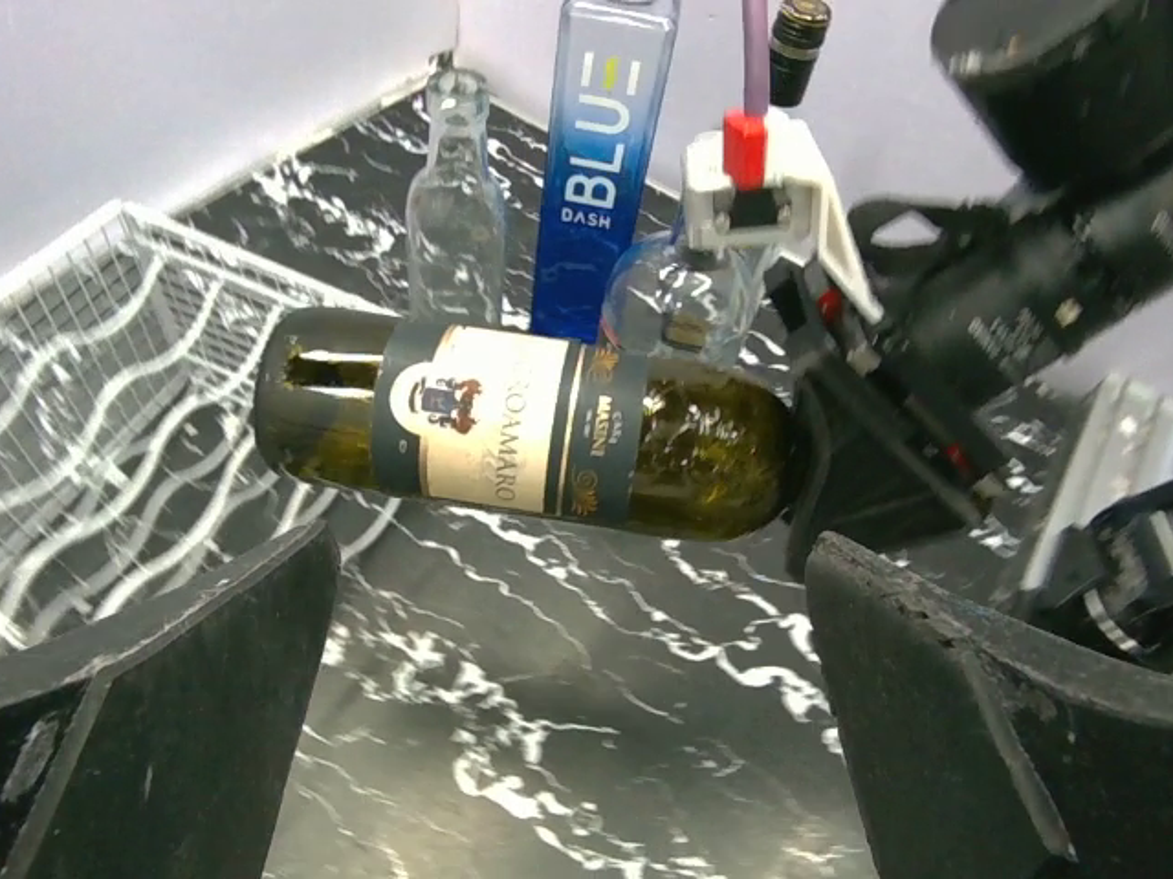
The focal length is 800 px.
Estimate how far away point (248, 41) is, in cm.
67.7
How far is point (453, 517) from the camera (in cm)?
52.7
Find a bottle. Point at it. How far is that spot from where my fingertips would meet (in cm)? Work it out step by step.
Where the fingertips would meet: at (565, 542), depth ≈ 14.9 cm
Bottle: at (475, 416), depth ≈ 29.4 cm
Ahead = object depth - fingertip depth = 29.4 - 14.9 = 14.5 cm
Right of the fingertips ≈ -3.5 cm
Down from the fingertips ≈ -2.9 cm
Total distance = √(ahead² + right² + down²) = √(14.5² + (-3.5)² + (-2.9)²) = 15.2 cm
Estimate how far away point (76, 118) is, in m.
0.591
